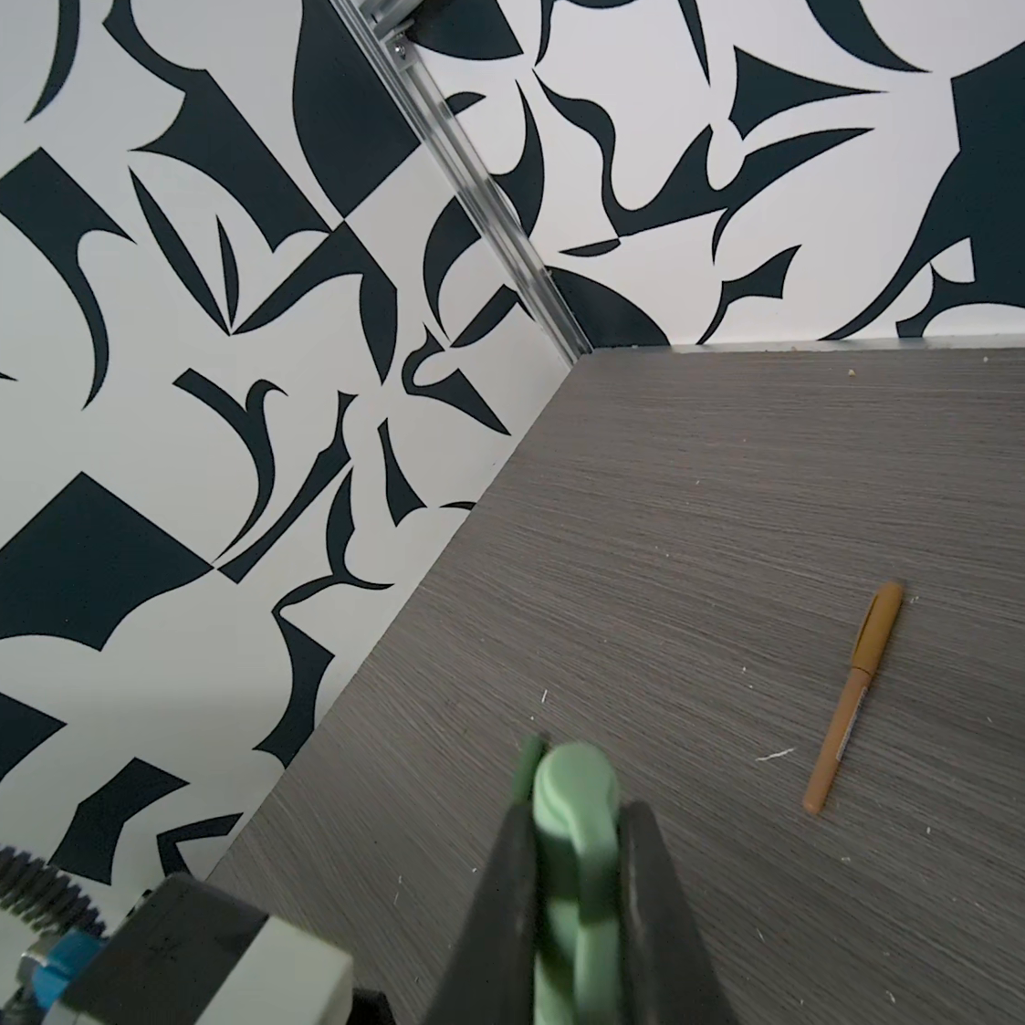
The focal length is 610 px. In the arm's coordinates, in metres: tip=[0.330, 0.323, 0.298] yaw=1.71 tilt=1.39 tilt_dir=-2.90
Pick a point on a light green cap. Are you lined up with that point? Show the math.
Light green cap: pixel (575, 787)
Spot straight below the gripper: (570, 834)
Offset right in the picture ≈ 0.008 m
Offset up in the picture ≈ 0.000 m
Picture right, in the arm's axes = (cos(yaw), sin(yaw)) = (cos(1.71), sin(1.71)) = (-0.139, 0.990)
Picture up, in the arm's axes = (-sin(yaw), cos(yaw)) = (-0.990, -0.139)
Move = offset right × picture right + offset up × picture up = 0.008 × (-0.139, 0.990) + 0.000 × (-0.990, -0.139) = (-0.001, 0.008) m
New position = tip + move = (0.330, 0.323) + (-0.001, 0.008) = (0.329, 0.331) m
Length of the move = √((-0.001)² + 0.008²) = 0.008 m
Lined up (within 0.02 m)? 0.008 < 0.02, so yes
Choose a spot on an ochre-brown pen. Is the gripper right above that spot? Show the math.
Ochre-brown pen: pixel (854, 698)
Spot straight below the gripper: (570, 834)
Offset right in the picture ≈ 0.030 m
Offset up in the picture ≈ 0.159 m
Picture right, in the arm's axes = (cos(yaw), sin(yaw)) = (cos(1.71), sin(1.71)) = (-0.139, 0.990)
Picture up, in the arm's axes = (-sin(yaw), cos(yaw)) = (-0.990, -0.139)
Move = offset right × picture right + offset up × picture up = 0.030 × (-0.139, 0.990) + 0.159 × (-0.990, -0.139) = (-0.162, 0.008) m
New position = tip + move = (0.330, 0.323) + (-0.162, 0.008) = (0.168, 0.331) m
Length of the move = √((-0.162)² + 0.008²) = 0.162 m
Lined up (within 0.02 m)? 0.162 ≥ 0.02, so no
